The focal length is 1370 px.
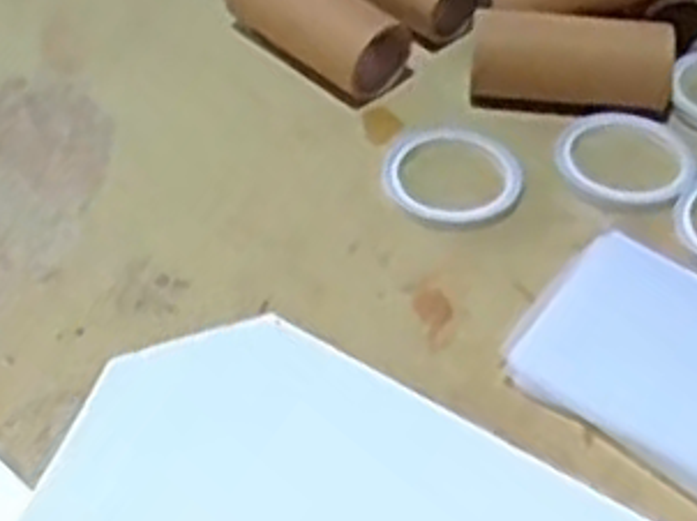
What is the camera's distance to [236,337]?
0.761 ft

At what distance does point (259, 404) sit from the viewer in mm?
230

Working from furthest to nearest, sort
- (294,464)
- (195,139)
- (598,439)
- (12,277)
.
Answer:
(195,139), (12,277), (598,439), (294,464)

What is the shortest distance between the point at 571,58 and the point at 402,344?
135 millimetres

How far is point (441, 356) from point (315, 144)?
0.343ft

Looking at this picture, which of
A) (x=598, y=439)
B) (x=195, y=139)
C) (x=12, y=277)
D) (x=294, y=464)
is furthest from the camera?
(x=195, y=139)

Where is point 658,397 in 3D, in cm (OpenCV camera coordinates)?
(9.2, 4.1, 41.4)

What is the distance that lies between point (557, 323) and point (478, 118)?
0.347ft

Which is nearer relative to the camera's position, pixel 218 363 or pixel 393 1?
pixel 218 363

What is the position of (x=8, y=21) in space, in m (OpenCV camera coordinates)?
(-0.136, -0.095, 0.538)

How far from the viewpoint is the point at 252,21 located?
20.80 inches

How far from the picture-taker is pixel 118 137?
497mm

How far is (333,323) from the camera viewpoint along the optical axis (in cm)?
44.3

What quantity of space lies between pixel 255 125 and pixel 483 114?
85 millimetres

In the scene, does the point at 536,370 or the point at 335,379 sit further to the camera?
the point at 536,370

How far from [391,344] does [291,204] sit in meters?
0.069

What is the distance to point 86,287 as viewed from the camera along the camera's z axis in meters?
0.450

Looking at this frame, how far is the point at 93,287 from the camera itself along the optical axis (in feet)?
1.474

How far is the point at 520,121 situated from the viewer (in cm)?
50.8

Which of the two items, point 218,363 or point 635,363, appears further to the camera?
point 635,363

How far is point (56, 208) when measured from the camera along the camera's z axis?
1.548ft

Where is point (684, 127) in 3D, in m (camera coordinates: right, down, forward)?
(0.124, -0.049, 0.507)

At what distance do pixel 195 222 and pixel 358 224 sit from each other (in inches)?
2.21
